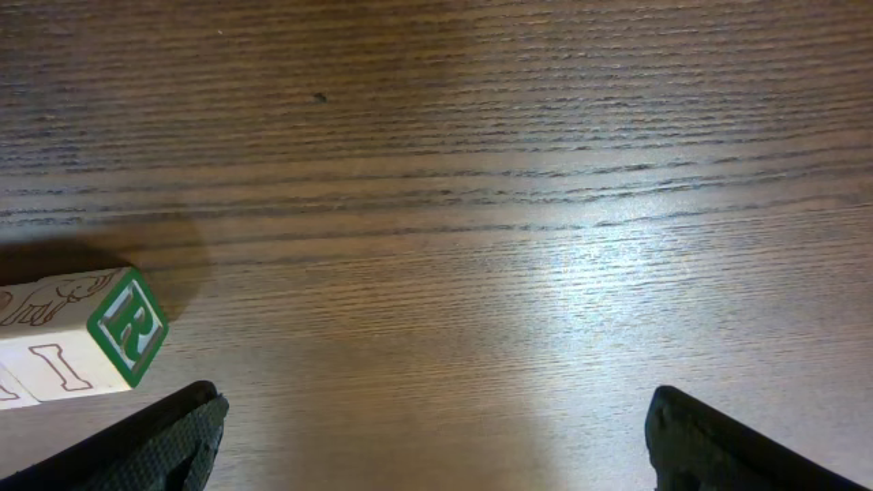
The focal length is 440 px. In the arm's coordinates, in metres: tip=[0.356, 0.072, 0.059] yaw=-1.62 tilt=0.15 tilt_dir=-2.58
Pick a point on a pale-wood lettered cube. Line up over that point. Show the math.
Pale-wood lettered cube: at (83, 321)
Going straight down, the gripper lands at: (417, 243)
Error right in the picture: about -0.098 m
Error up in the picture: about -0.006 m
Picture right, in the arm's axes = (cos(yaw), sin(yaw)) = (cos(-1.62), sin(-1.62)) = (-0.049, -0.999)
Picture up, in the arm's axes = (-sin(yaw), cos(yaw)) = (0.999, -0.049)
Move = error right * picture right + error up * picture up = -0.098 * (-0.049, -0.999) + (-0.006) * (0.999, -0.049) = (-0.001, 0.098) m
New position = tip + move = (0.356, 0.072) + (-0.001, 0.098) = (0.355, 0.170) m
Length of the move = sqrt((-0.001)^2 + 0.098^2) = 0.098 m
Lined up already (within 0.02 m)? 0.098 >= 0.02, so no
